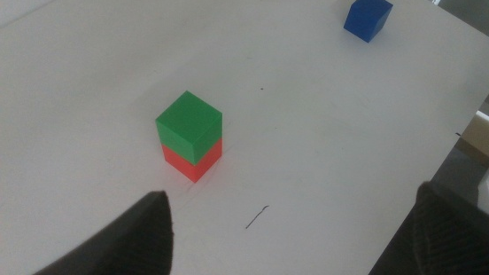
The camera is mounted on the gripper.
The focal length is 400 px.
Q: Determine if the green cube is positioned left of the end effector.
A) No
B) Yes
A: B
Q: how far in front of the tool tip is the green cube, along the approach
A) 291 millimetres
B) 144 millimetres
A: A
